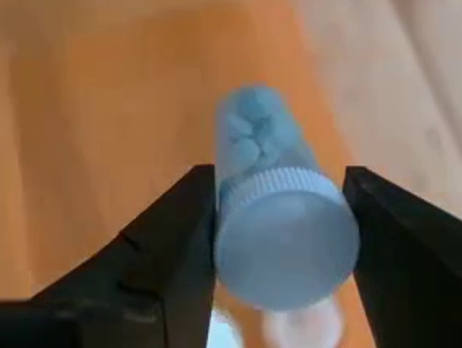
<question>Let's figure out how wide the pale blue translucent pill bottle is. Give it in mm. No need to be exact.</question>
<answer>22 millimeters</answer>
<question>What distance is the pale blue translucent pill bottle from the camera at (mm)? No need to be exact.</question>
<answer>89 millimeters</answer>
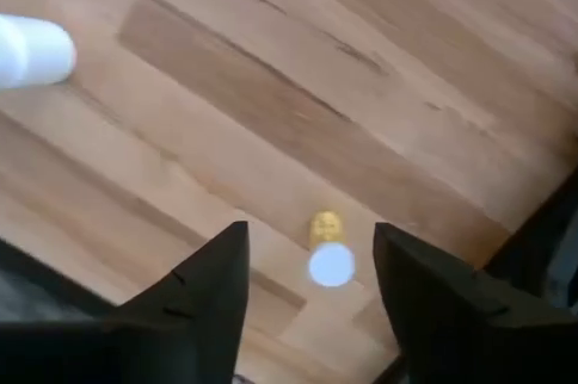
<question>Let's figure out how wide the small yellowish bottle is. Give it in mm. No need to be exact.</question>
<answer>22 millimeters</answer>
<question>What distance is the small yellowish bottle from the camera at (mm)? No need to be exact.</question>
<answer>220 millimeters</answer>
